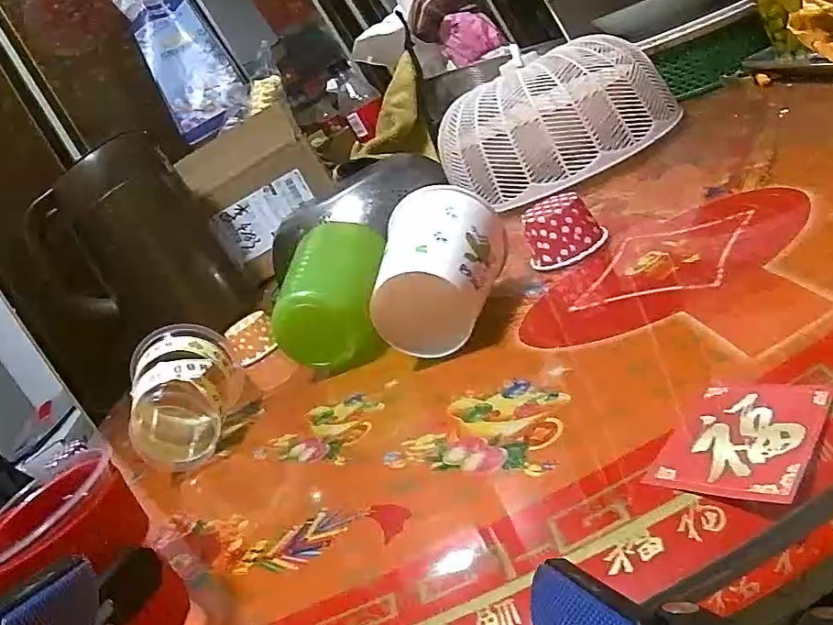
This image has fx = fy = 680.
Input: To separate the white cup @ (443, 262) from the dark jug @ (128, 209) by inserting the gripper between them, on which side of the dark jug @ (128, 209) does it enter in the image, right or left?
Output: right
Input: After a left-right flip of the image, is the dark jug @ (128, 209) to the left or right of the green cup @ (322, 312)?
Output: right
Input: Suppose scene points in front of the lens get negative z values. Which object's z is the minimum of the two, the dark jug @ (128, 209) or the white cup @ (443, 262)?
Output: the dark jug
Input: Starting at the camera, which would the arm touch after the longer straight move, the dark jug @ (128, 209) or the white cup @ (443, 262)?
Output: the dark jug
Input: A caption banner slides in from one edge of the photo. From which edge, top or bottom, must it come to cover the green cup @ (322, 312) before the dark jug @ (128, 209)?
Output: bottom
